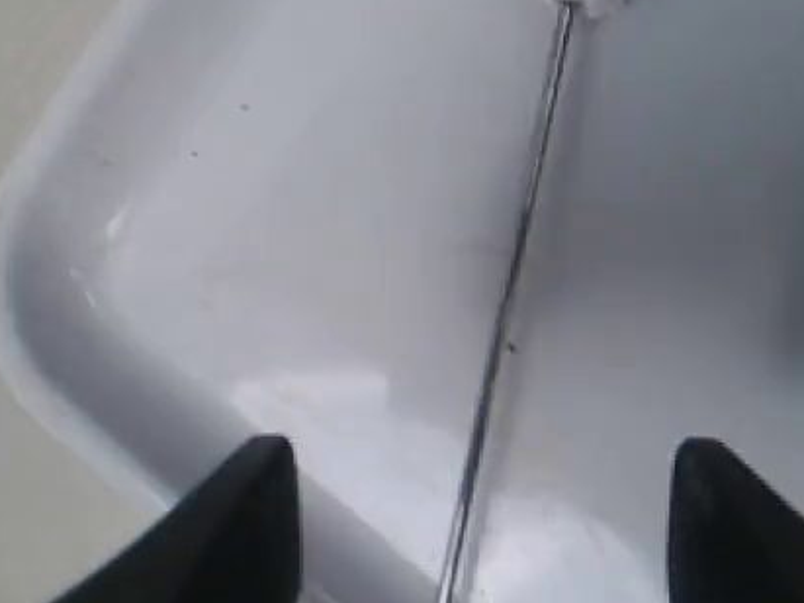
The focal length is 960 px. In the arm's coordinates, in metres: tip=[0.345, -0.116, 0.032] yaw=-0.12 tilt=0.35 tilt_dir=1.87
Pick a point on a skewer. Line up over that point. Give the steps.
Skewer: pixel (499, 353)
Where the gripper would land: (522, 428)
Offset right in the picture ≈ -0.004 m
Offset up in the picture ≈ 0.013 m
Picture right, in the arm's axes = (cos(yaw), sin(yaw)) = (cos(-0.12), sin(-0.12)) = (0.993, -0.120)
Picture up, in the arm's axes = (-sin(yaw), cos(yaw)) = (0.120, 0.993)
Move = offset right · picture right + offset up · picture up = -0.004 · (0.993, -0.120) + 0.013 · (0.120, 0.993) = (-0.002, 0.013) m
New position = tip + move = (0.345, -0.116) + (-0.002, 0.013) = (0.343, -0.103) m
Distance to move = √((-0.002)² + 0.013²) = 0.013 m
Already lined up (within 0.02 m)? 0.013 < 0.02, so yes
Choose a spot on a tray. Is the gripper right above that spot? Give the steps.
Tray: pixel (71, 353)
Where the gripper would land: (522, 428)
Offset right in the picture ≈ -0.078 m
Offset up in the picture ≈ 0.012 m
Picture right, in the arm's axes = (cos(yaw), sin(yaw)) = (cos(-0.12), sin(-0.12)) = (0.993, -0.120)
Picture up, in the arm's axes = (-sin(yaw), cos(yaw)) = (0.120, 0.993)
Move = offset right · picture right + offset up · picture up = -0.078 · (0.993, -0.120) + 0.012 · (0.120, 0.993) = (-0.076, 0.021) m
New position = tip + move = (0.345, -0.116) + (-0.076, 0.021) = (0.269, -0.095) m
Distance to move = √((-0.076)² + 0.021²) = 0.079 m
Lined up (within 0.02 m)? 0.079 ≥ 0.02, so no
